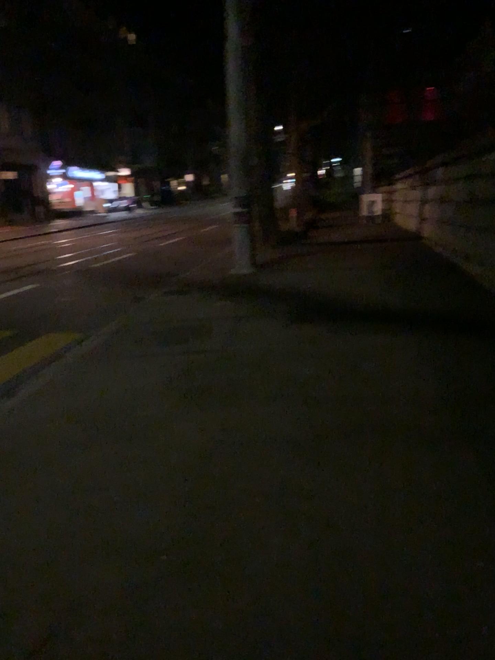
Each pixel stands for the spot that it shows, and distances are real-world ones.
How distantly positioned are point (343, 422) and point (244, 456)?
785mm

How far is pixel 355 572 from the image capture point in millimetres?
2307

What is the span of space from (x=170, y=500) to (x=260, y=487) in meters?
0.50

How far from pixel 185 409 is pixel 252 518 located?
5.41 feet

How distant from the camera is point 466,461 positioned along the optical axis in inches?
125

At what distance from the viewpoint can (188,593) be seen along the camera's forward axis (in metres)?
2.26

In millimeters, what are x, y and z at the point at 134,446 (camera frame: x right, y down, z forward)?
(-768, 842, 3748)

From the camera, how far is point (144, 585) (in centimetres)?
232

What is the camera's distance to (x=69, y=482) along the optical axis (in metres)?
3.32

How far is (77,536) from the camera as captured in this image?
2.74 meters

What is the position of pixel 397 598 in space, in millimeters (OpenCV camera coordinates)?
(589, 1077, 2146)

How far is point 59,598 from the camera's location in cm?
227

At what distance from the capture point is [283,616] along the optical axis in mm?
2092

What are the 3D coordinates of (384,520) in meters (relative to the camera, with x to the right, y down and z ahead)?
(0.67, 0.96, 2.65)

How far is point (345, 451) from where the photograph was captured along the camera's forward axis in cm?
340

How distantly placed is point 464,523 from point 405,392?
1.77 meters
